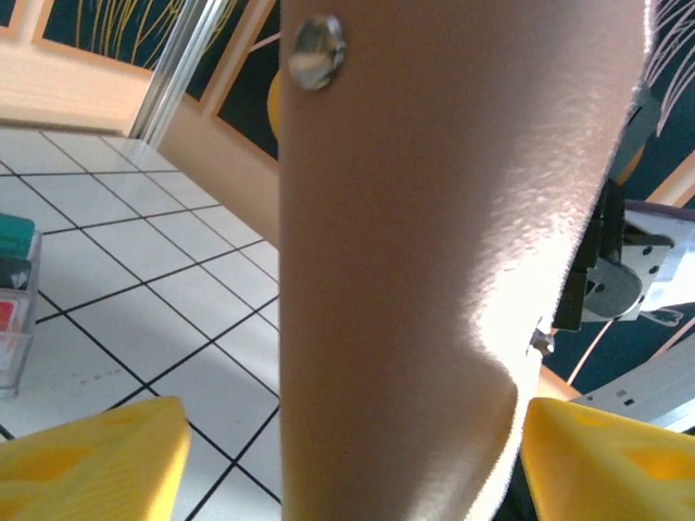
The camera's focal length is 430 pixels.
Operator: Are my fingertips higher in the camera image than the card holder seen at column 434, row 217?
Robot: No.
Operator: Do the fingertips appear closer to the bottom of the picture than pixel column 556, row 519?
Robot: No.
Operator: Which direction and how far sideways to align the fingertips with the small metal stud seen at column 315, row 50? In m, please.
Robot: 0.006 m to the left, approximately.
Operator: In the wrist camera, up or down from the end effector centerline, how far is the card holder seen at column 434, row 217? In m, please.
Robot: Around 0.050 m up, I think.
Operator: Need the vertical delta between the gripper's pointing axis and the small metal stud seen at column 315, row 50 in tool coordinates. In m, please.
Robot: 0.072 m up in the wrist view.
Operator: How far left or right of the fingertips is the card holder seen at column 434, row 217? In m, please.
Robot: Close to 0.012 m to the right.
